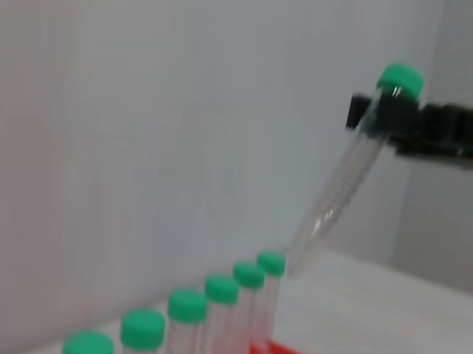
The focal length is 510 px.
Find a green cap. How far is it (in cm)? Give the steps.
Location: (142, 325)
Edge pixels: (121, 329), (164, 329)
Span in the image = 164 − 121 = 43 px
Actual span ≈ 2.1 cm
Distance from the camera = focal length × actual span ÷ span in the image = 510 × 2.1 ÷ 43 = 24.9 cm
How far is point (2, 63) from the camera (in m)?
0.370
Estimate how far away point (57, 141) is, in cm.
41.9
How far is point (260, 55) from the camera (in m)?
0.617
